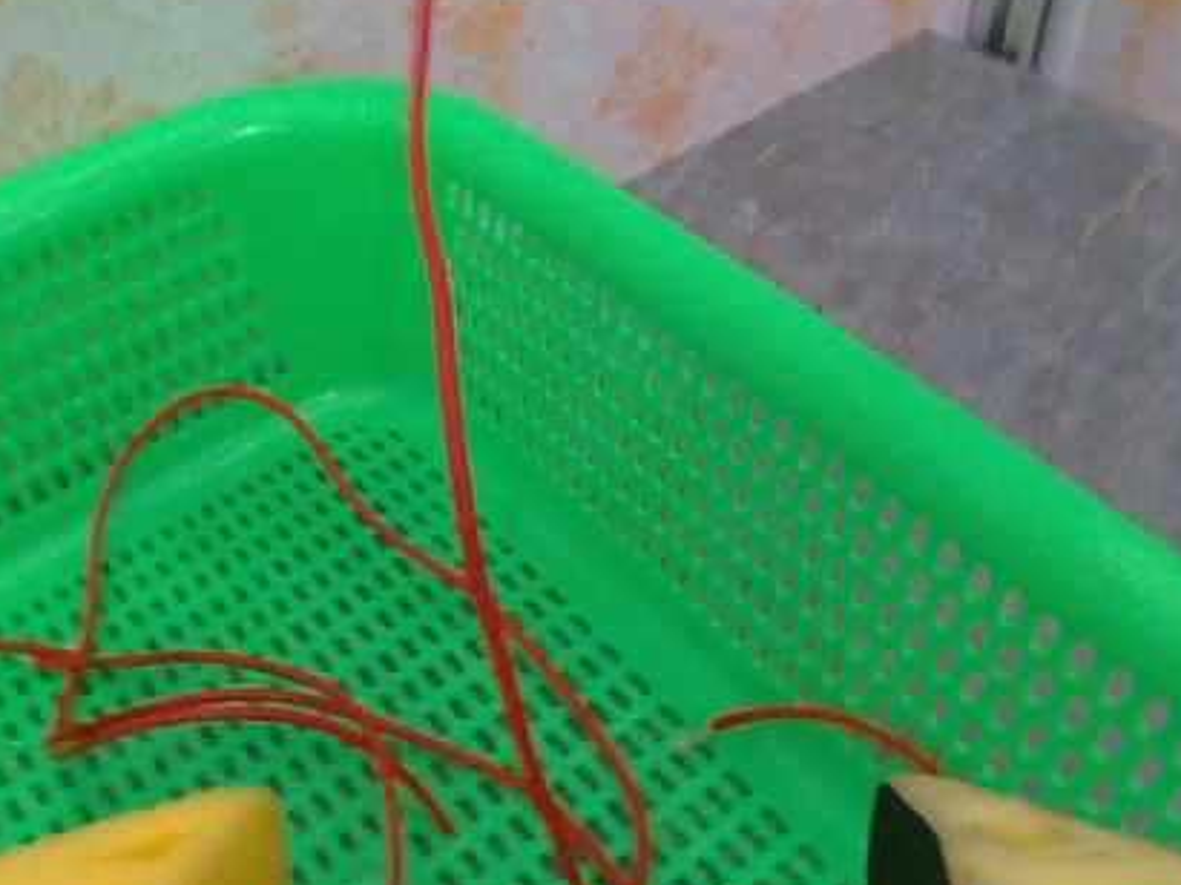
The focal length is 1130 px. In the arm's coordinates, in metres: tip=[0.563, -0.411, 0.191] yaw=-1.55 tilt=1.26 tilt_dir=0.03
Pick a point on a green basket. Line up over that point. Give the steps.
Green basket: at (800, 377)
Going straight down, the gripper lands: below the image
Offset right in the image ≈ 0.045 m
Offset up in the image ≈ 0.129 m
Image right, in the arm's axes = (cos(yaw), sin(yaw)) = (cos(-1.55), sin(-1.55)) = (0.021, -1.000)
Image up, in the arm's axes = (-sin(yaw), cos(yaw)) = (1.000, 0.021)
Move = offset right · image right + offset up · image up = 0.045 · (0.021, -1.000) + 0.129 · (1.000, 0.021) = (0.130, -0.042) m
Target = tip + move = (0.563, -0.411) + (0.130, -0.042) = (0.693, -0.453) m
Distance to move = √(0.130² + (-0.042)²) = 0.137 m
Lined up before the move (within 0.02 m)? 0.137 ≥ 0.02, so no
